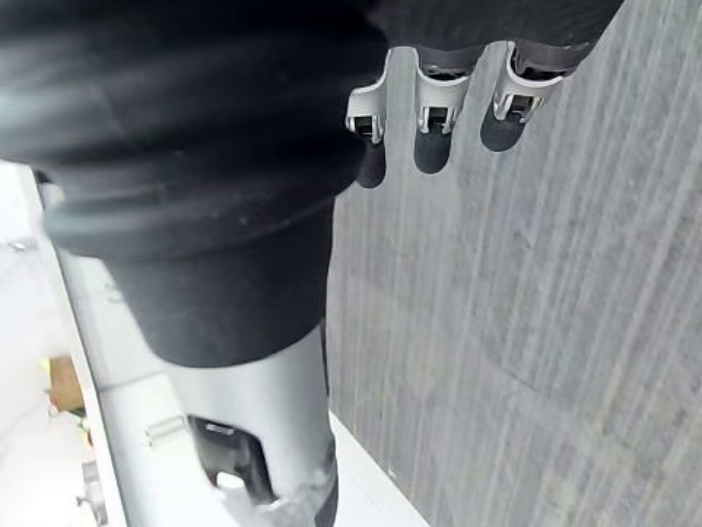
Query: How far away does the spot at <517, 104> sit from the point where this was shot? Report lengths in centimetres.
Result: Maybe 16.8 centimetres.
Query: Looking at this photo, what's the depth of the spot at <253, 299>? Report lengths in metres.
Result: Approximately 0.054 metres.
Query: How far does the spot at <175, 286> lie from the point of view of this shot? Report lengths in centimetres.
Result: The spot at <175, 286> sits about 5.1 centimetres away.
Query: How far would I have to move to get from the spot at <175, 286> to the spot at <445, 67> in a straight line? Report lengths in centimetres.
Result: Around 11.6 centimetres.
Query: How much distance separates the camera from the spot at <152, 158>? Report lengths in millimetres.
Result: Around 45 millimetres.
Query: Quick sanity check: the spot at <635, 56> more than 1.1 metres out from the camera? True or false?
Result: False.
